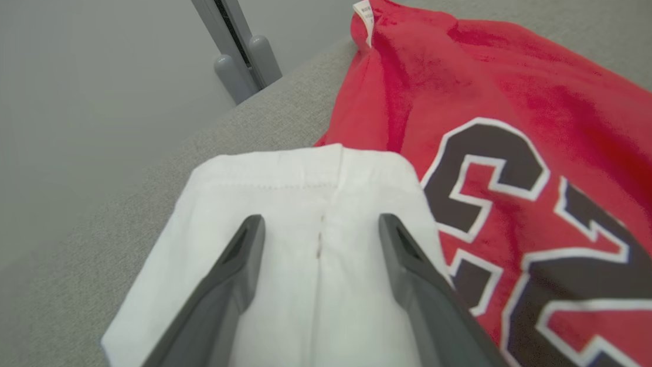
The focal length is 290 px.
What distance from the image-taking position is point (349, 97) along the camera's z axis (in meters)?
0.187

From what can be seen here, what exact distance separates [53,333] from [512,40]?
35.4cm

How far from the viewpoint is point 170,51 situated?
1.429 feet

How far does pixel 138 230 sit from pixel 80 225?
71 mm

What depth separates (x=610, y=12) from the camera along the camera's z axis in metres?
0.217

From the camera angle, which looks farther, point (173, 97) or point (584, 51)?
point (173, 97)

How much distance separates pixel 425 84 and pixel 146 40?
426 mm

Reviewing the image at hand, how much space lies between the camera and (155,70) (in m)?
0.442

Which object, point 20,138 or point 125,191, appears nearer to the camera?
point 125,191

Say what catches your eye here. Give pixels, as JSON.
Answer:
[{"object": "white sleeve band", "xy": [300, 183]}]

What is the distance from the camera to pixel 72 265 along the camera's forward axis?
0.208m

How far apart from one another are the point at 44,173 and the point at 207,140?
1.304 feet

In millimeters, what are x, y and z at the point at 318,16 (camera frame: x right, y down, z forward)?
(-14, -310, 532)

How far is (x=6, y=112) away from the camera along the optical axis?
1.194 ft

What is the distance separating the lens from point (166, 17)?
402 millimetres

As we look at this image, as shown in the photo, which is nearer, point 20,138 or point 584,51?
point 584,51

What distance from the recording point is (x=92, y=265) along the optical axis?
202 millimetres

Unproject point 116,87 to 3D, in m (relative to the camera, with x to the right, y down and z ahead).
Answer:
(-0.314, -0.143, 0.426)
